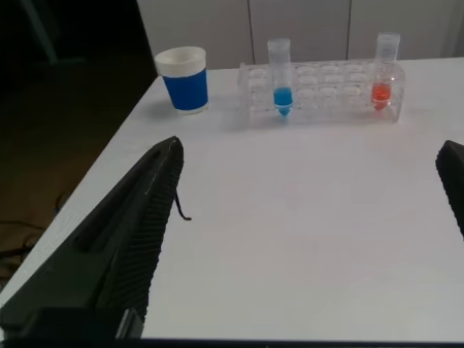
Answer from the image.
- Would you say the blue paper cup at (179, 61) is wider than 13 cm?
A: Yes
B: No
- B: No
- How much does the blue paper cup at (179, 61) measure along its longest side?
A: 3.4 cm
B: 6.0 cm
C: 10.6 cm
D: 1.9 cm
- C: 10.6 cm
- What is the depth value of the blue paper cup at (179, 61)?
A: 53.8 cm
B: 104.2 cm
- A: 53.8 cm
